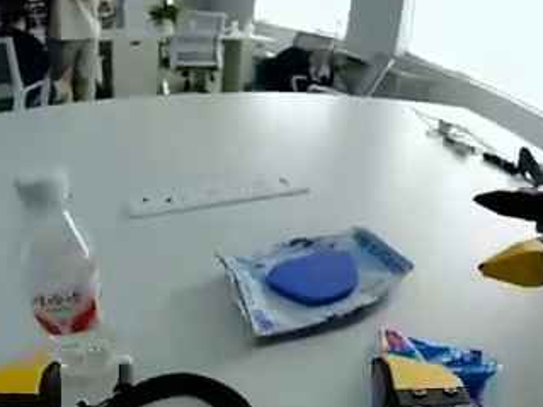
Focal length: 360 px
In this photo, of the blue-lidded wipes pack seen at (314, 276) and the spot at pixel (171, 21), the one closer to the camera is the blue-lidded wipes pack seen at (314, 276).
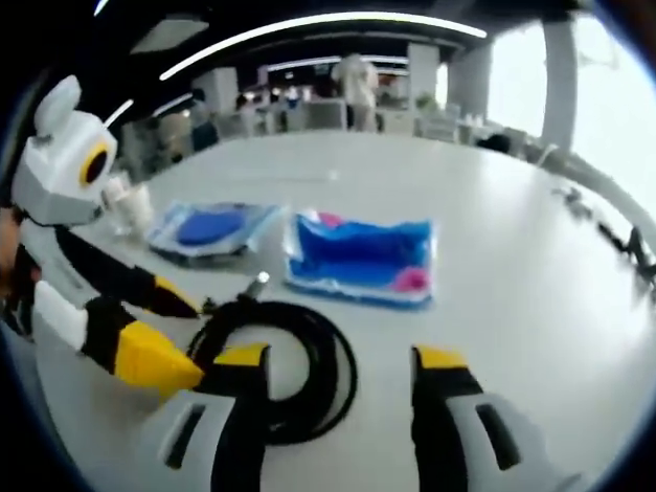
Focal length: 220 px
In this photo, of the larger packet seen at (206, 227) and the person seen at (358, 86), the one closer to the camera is the larger packet.
